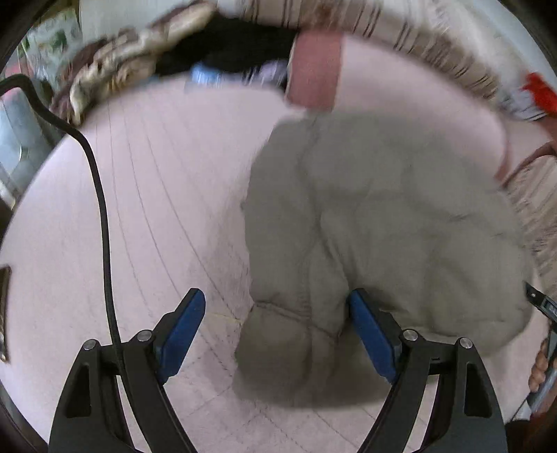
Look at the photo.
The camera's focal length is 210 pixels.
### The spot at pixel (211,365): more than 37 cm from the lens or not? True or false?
False.

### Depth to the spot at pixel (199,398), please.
Approximately 13.0 cm.

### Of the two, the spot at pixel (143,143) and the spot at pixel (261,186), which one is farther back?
The spot at pixel (143,143).

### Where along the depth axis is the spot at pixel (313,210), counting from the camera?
Approximately 14.7 cm.

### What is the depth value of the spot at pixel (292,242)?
Approximately 13.7 cm.

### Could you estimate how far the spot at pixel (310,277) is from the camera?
Approximately 12.1 cm.

